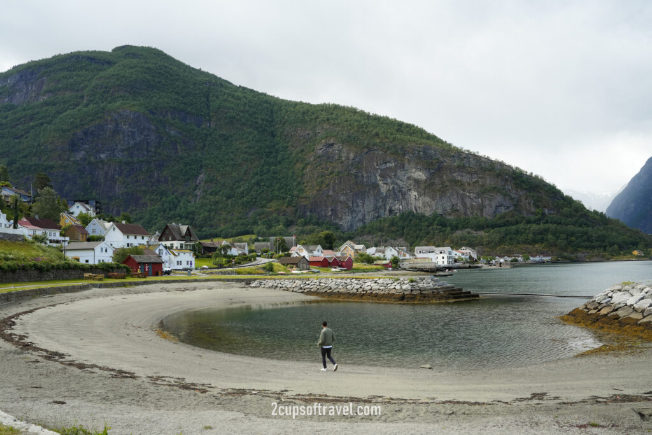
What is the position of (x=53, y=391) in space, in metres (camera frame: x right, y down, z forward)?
(-8.02, 5.12, 11.82)

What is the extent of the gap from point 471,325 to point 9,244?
56.7 meters

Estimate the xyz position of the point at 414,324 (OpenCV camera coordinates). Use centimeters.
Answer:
(697, 840, 3148)

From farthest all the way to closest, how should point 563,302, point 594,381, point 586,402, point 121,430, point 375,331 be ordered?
point 563,302, point 375,331, point 594,381, point 586,402, point 121,430

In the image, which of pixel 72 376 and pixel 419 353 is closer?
pixel 72 376

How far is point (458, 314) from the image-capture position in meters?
36.6

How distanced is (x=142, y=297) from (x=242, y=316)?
14.1 meters

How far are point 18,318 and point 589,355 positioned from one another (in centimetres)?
3232

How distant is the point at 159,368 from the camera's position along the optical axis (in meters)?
16.2

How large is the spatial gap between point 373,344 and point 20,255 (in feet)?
148

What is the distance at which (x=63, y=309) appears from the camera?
29.9 m

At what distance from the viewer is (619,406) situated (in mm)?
12102

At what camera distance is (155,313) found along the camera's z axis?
3447cm

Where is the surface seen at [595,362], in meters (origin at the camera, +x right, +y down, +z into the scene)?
(12.49, 6.73, 18.58)

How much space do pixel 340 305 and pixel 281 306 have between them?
6.81m

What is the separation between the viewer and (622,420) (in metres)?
10.9

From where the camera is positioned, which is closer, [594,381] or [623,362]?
[594,381]

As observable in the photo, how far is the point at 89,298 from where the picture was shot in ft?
126

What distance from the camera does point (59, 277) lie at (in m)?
46.3

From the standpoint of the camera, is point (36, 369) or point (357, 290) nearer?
point (36, 369)

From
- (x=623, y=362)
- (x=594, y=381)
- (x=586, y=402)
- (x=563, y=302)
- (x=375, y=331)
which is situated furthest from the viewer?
(x=563, y=302)

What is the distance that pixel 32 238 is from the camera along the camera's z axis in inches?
2569

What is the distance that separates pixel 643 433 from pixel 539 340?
1571cm
